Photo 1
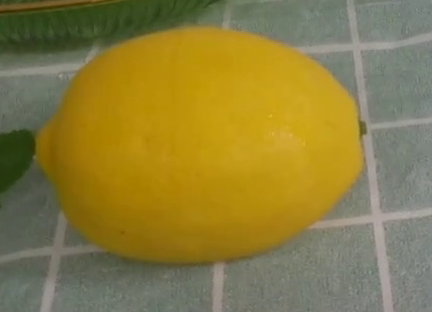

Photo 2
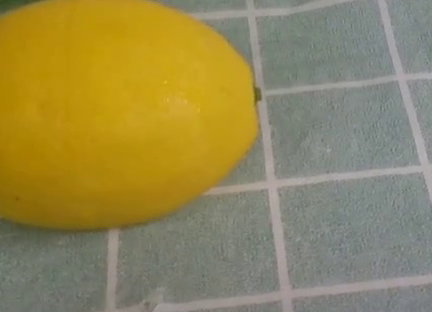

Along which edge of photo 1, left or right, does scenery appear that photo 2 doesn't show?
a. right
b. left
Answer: b
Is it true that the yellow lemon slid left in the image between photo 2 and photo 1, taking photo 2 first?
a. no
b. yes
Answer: a
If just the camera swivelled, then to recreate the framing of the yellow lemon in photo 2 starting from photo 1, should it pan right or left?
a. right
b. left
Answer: a
